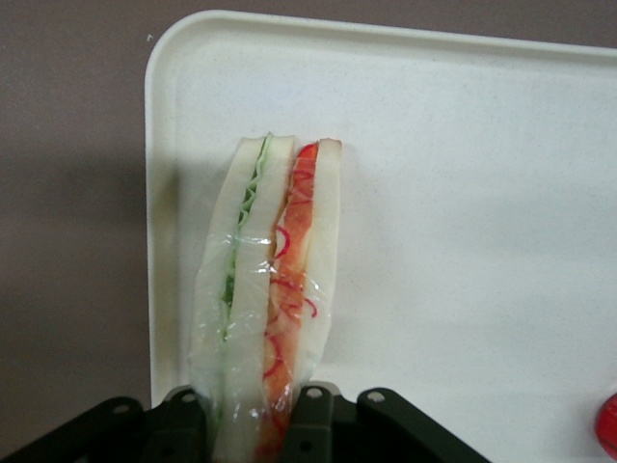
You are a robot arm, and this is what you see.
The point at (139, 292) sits 0.203 meters from the camera.
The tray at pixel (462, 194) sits 0.199 meters from the camera.
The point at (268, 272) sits 0.124 meters from the camera.
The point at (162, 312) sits 0.205 meters from the camera.
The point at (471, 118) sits 0.191 meters from the camera.
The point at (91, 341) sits 0.208 meters from the camera.
